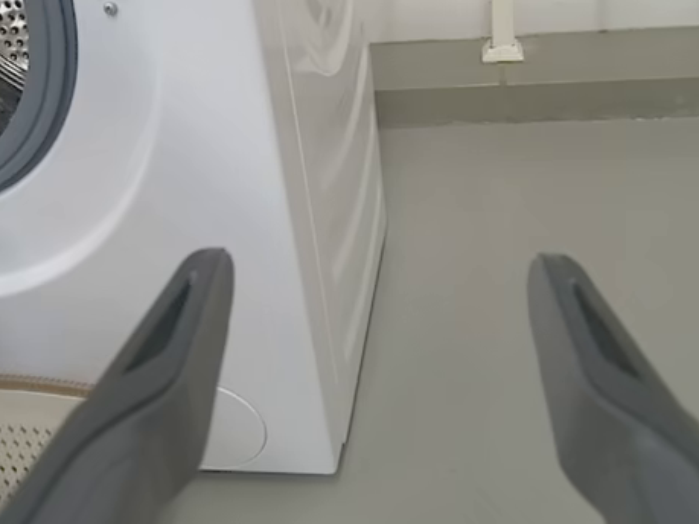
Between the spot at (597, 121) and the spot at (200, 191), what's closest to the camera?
The spot at (200, 191).
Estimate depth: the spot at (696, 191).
960 mm.
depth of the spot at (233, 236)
512 mm.
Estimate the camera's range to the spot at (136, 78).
469 mm.
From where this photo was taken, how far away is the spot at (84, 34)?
457 mm.
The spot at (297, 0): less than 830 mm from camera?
Yes.
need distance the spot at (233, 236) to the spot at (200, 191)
39 mm.
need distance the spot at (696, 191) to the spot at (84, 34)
790 mm.
